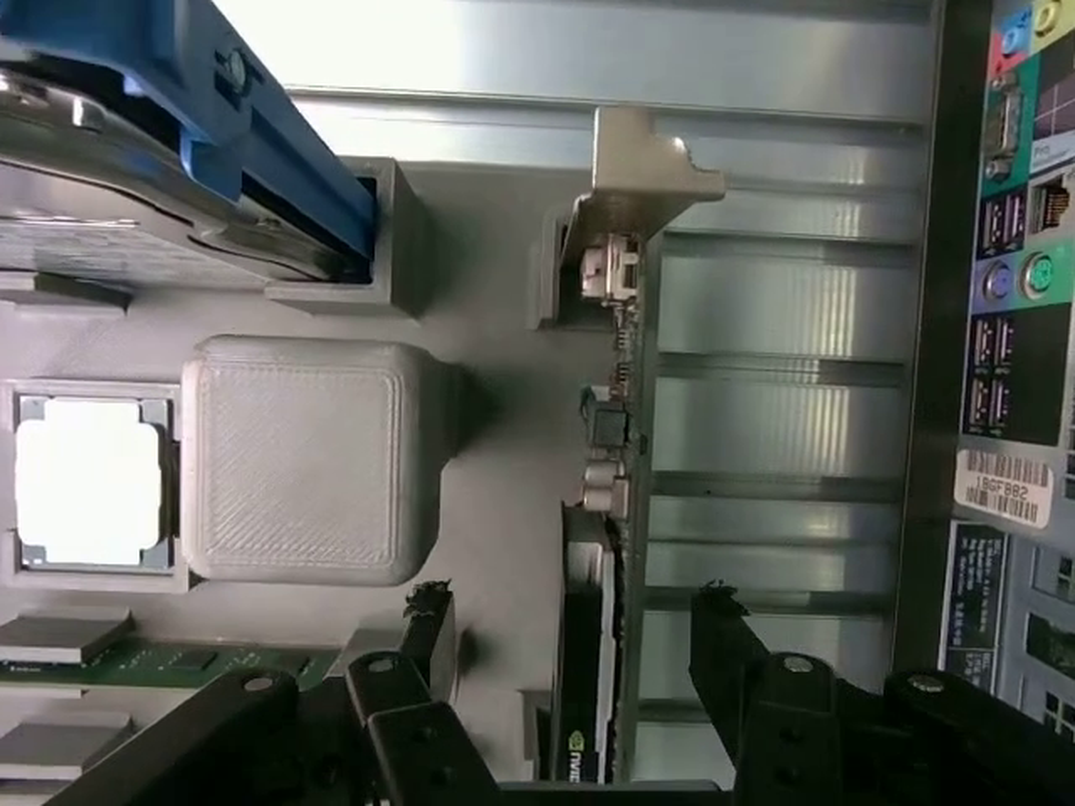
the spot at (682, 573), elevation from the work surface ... 0 centimetres
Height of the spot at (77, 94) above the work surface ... 14 centimetres
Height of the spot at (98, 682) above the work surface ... 3 centimetres
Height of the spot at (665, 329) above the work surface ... 0 centimetres
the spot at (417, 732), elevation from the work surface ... 14 centimetres
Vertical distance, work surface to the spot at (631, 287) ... 8 centimetres
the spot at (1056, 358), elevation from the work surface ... 5 centimetres
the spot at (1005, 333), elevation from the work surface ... 3 centimetres
